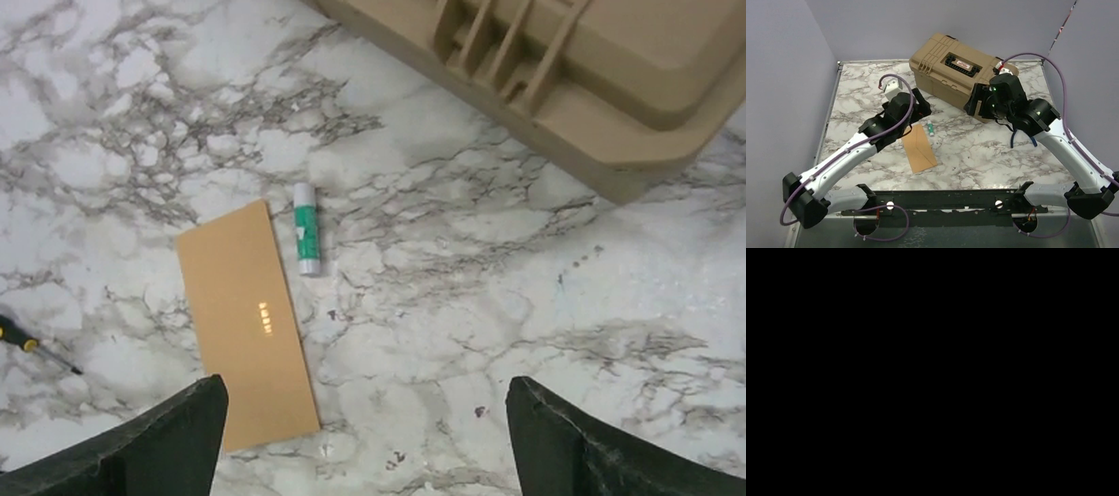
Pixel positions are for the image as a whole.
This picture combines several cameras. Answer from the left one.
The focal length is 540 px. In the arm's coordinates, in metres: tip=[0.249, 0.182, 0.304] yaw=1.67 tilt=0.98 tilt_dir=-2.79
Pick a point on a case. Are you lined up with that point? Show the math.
Case: pixel (627, 73)
Where the gripper would land if it went straight down: (507, 366)
Offset right in the image ≈ 0.077 m
Offset up in the image ≈ 0.116 m
Image right, in the arm's axes = (cos(yaw), sin(yaw)) = (cos(1.67), sin(1.67)) = (-0.099, 0.995)
Image up, in the arm's axes = (-sin(yaw), cos(yaw)) = (-0.995, -0.099)
Move = offset right · image right + offset up · image up = 0.077 · (-0.099, 0.995) + 0.116 · (-0.995, -0.099) = (-0.123, 0.065) m
New position = tip + move = (0.249, 0.182) + (-0.123, 0.065) = (0.126, 0.247) m
Length of the move = √((-0.123)² + 0.065²) = 0.139 m
Lined up (within 0.02 m)? 0.139 ≥ 0.02, so no
